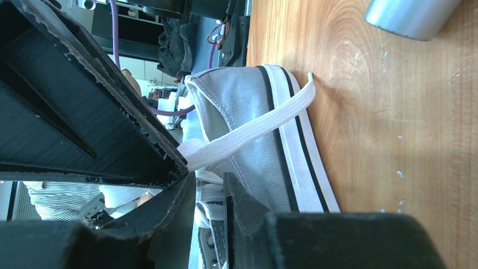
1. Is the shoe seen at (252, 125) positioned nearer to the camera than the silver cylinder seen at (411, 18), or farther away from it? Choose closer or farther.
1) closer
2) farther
2
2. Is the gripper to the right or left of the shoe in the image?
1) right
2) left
2
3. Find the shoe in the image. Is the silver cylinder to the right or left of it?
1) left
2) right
2
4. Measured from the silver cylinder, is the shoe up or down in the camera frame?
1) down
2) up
1
